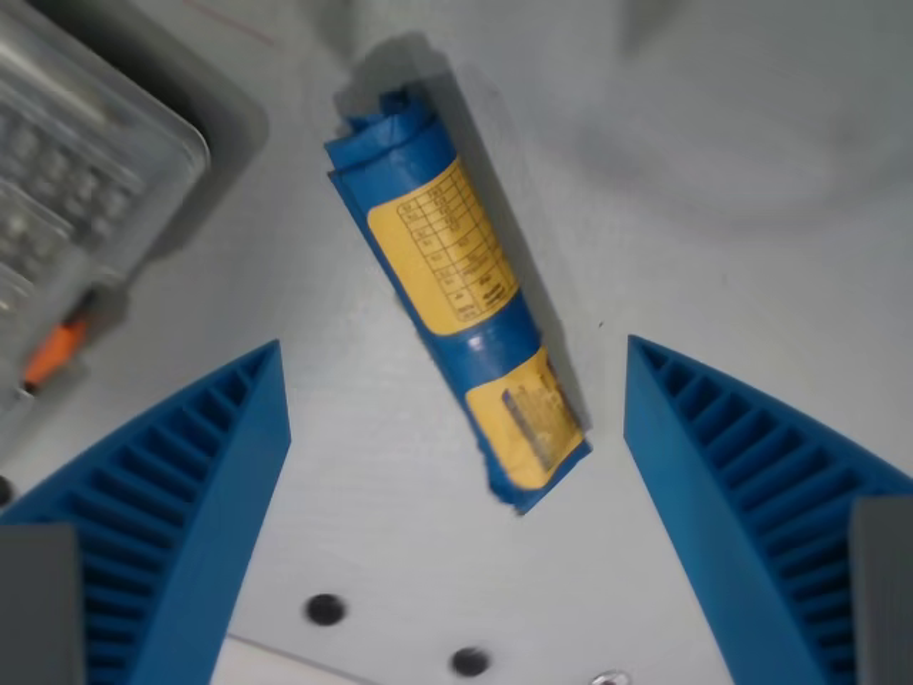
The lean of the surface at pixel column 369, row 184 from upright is 63 deg.
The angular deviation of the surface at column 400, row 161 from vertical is 84 deg.
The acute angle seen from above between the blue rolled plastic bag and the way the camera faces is 20 deg.
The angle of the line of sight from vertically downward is 25 deg.
